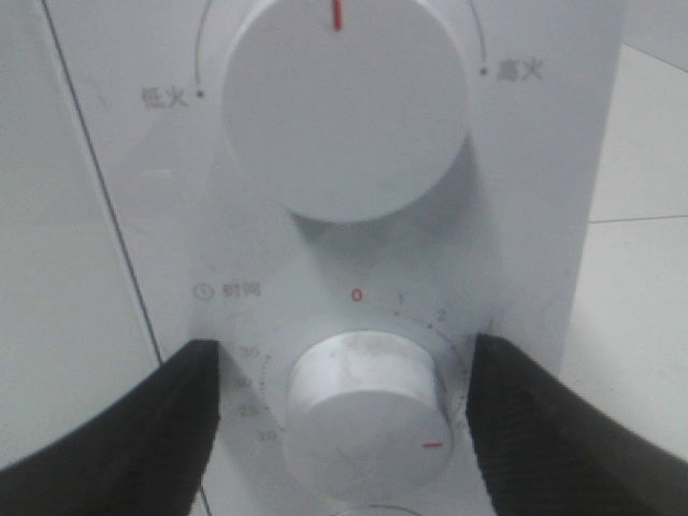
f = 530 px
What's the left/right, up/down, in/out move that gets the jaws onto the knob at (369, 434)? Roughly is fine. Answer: 0 centimeters right, 1 centimeter down, 1 centimeter back
